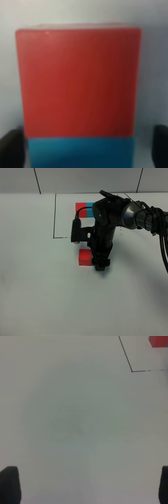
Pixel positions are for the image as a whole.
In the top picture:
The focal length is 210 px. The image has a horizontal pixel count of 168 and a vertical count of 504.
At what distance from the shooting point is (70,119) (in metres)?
0.087

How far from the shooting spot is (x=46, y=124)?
0.088 meters

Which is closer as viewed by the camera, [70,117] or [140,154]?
[70,117]

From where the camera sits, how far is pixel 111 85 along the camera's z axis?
82 mm

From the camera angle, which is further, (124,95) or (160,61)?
(160,61)

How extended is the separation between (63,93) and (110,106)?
1.9cm

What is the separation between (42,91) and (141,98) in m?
0.060

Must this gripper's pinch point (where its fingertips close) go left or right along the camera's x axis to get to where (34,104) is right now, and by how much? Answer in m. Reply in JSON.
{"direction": "left", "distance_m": 0.019}

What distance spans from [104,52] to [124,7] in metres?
0.037

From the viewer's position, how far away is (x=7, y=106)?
115mm

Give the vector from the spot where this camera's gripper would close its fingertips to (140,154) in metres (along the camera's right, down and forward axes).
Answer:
(0.035, 0.013, 0.010)

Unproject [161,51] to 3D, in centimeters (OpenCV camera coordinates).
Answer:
(3.9, -1.6, 11.0)

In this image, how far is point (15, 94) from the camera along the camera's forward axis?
0.113 meters

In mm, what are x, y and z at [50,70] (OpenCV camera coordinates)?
(-12, -5, 79)

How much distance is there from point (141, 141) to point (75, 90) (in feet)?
0.218

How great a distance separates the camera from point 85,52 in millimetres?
77

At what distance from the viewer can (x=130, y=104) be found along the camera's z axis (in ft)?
0.278

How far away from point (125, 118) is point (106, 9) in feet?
0.170

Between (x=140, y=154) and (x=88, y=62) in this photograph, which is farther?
(x=140, y=154)

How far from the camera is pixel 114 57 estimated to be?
78mm

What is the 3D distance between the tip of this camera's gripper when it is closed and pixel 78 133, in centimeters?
3.2

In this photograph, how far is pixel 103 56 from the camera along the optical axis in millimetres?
78

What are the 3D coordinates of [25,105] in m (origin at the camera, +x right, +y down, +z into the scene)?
(-0.023, 0.008, 0.084)
